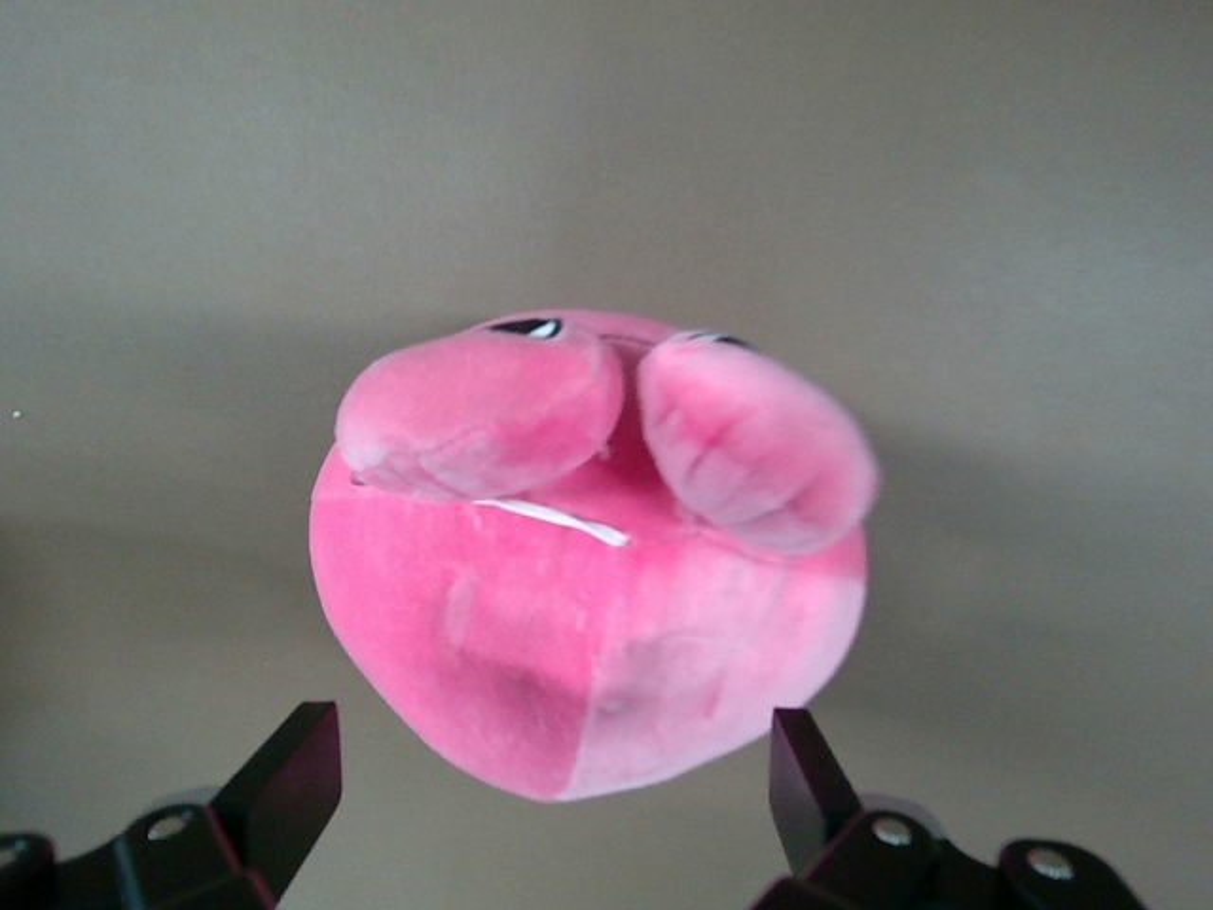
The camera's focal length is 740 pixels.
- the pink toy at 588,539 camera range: 17.4 cm
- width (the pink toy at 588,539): 17.3 cm
